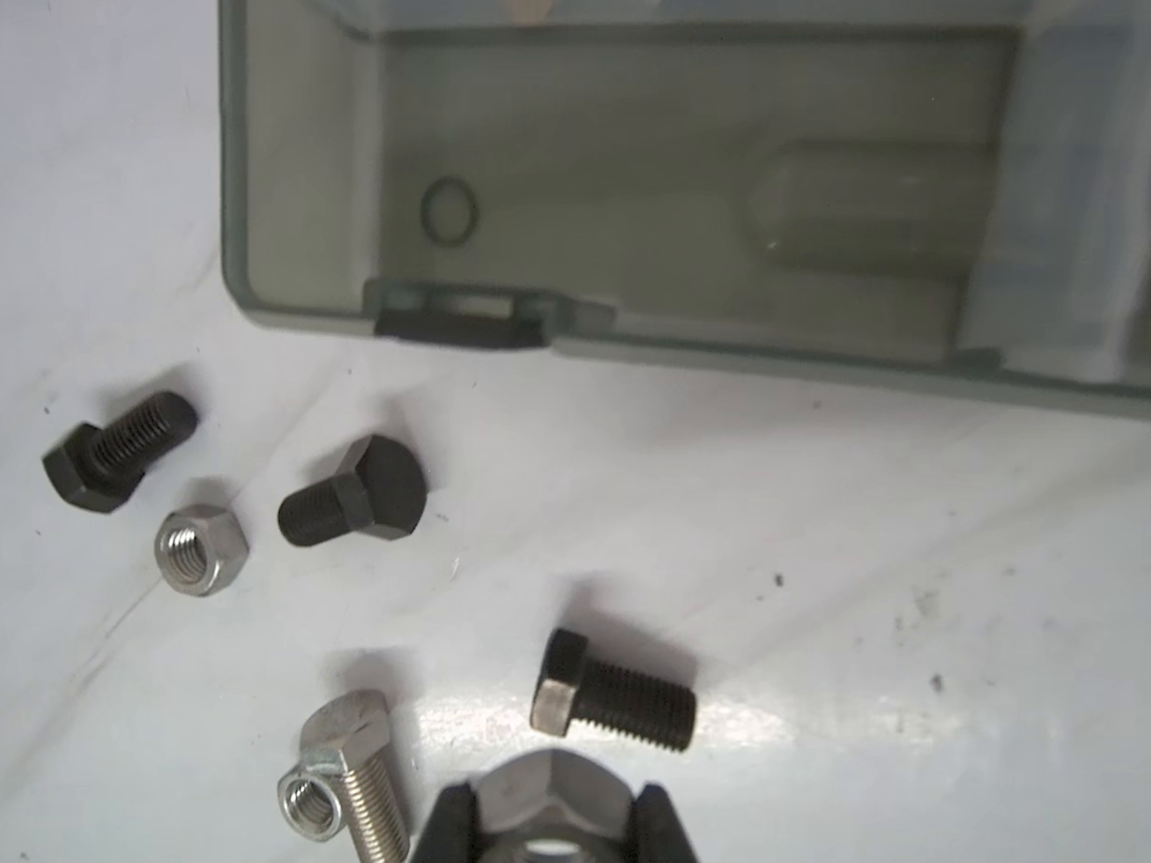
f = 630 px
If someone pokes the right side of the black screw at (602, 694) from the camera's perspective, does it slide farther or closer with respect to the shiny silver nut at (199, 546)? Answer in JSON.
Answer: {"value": "closer"}
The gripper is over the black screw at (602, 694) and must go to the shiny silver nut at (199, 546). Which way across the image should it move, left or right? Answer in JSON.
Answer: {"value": "left"}
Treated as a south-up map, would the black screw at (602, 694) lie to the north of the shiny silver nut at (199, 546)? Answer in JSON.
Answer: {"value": "yes"}
